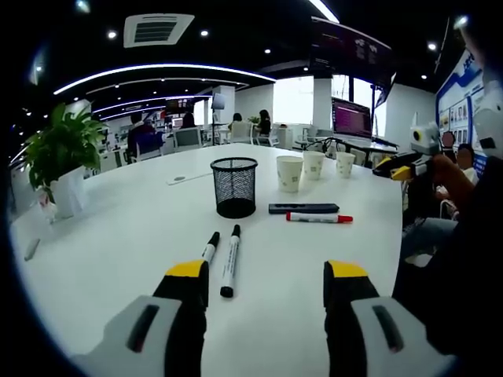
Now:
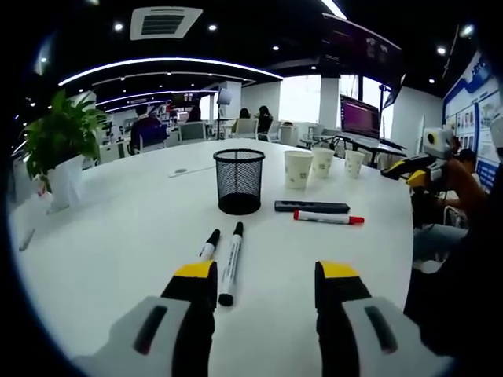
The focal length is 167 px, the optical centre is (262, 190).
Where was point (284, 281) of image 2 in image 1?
[278, 275]
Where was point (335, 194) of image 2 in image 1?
[326, 195]
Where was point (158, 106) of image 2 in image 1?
[152, 112]
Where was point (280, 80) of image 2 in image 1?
[273, 83]
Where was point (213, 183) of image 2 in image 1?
[211, 190]
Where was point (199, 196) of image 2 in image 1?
[198, 202]
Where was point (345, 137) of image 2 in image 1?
[337, 138]
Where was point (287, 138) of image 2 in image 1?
[283, 140]
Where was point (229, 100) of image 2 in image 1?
[223, 104]
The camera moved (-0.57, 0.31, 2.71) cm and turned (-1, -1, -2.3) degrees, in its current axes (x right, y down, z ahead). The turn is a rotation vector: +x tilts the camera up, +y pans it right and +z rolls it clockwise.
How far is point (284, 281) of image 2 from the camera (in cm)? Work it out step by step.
Same point in image 1: (278, 275)
Lens distortion: too large to triangulate
Depth ≈ 16.4 cm
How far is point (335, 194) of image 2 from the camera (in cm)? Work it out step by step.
Same point in image 1: (326, 195)
Lens distortion: too large to triangulate
Depth ≈ 38.3 cm
